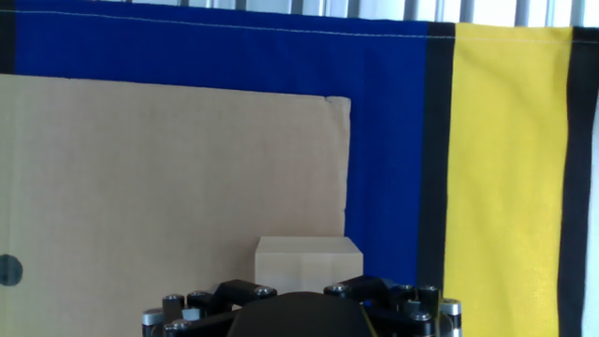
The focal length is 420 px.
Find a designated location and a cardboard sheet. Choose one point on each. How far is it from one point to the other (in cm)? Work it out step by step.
Designated location: at (7, 270), depth ≈ 29.0 cm
Cardboard sheet: at (168, 187), depth ≈ 29.2 cm
Difference in the image plane ≈ 12.4 cm
Depth difference = 29.2 − 29.0 = 0.2 cm
Distance = √(difference in the image plane² + depth difference²) = √(12.4² + 0.2²) = 12.4 cm
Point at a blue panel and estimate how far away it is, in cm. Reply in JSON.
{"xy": [388, 160], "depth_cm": 29.7}
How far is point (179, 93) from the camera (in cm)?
29.2
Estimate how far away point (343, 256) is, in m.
0.24
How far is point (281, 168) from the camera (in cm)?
29.3
